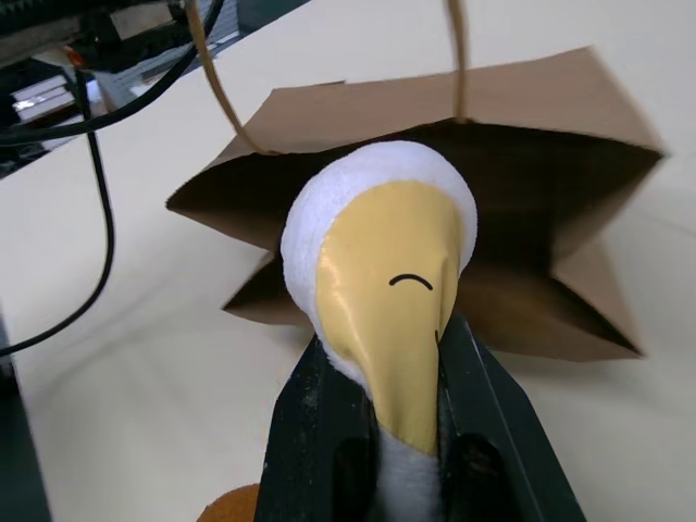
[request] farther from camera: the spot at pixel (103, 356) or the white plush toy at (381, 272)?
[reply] spot at pixel (103, 356)
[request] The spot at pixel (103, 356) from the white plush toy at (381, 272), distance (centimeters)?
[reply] 28.2
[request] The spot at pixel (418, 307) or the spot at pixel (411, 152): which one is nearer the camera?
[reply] spot at pixel (418, 307)
